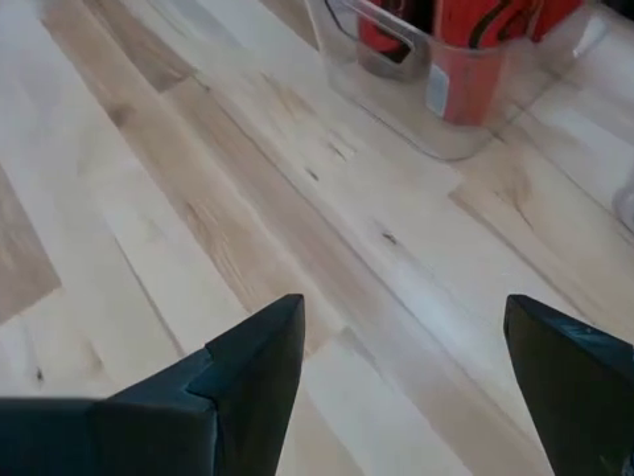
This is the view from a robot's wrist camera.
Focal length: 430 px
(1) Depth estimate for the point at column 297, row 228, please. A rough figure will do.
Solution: 30 cm.
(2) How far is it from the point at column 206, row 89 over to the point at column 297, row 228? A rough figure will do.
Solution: 16 cm.
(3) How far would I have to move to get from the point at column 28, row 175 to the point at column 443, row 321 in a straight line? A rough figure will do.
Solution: 33 cm.
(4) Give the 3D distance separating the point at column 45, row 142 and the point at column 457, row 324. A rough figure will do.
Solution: 35 cm.
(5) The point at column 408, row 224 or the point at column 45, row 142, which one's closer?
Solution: The point at column 408, row 224.
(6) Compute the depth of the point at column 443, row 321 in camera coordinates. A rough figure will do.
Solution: 25 cm.
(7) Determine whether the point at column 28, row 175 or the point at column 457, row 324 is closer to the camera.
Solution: The point at column 457, row 324.
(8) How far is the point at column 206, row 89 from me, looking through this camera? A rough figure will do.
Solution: 38 cm.
